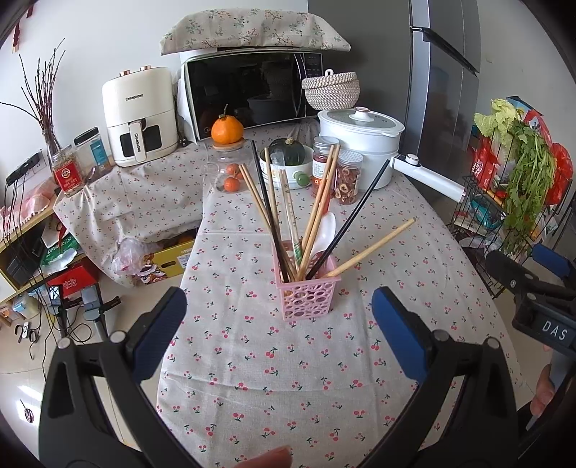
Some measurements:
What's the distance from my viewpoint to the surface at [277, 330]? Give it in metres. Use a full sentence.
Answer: The distance between the camera and the surface at [277, 330] comes out to 0.296m.
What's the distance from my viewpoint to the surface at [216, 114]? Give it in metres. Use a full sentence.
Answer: The distance between the camera and the surface at [216, 114] comes out to 0.555m.
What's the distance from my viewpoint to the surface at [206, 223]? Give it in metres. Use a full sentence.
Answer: The distance between the camera and the surface at [206, 223] comes out to 0.478m.
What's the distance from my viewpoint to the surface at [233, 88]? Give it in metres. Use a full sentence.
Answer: The distance between the camera and the surface at [233, 88] comes out to 0.529m.
